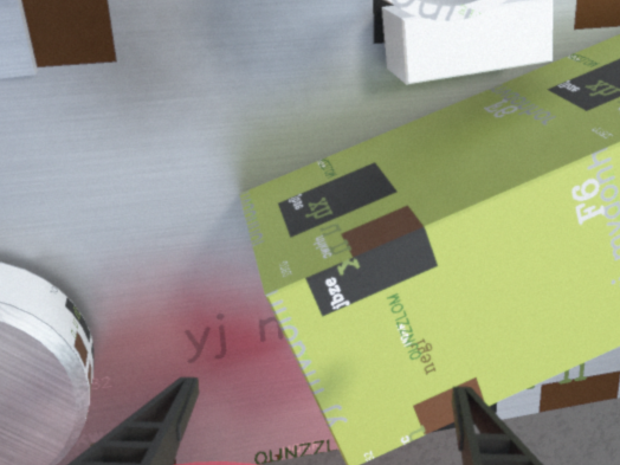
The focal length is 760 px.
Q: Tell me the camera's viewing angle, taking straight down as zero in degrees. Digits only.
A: 27
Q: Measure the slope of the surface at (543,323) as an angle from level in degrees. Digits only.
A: 0
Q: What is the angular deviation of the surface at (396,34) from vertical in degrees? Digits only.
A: 0
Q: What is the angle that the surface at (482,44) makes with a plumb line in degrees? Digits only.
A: 90
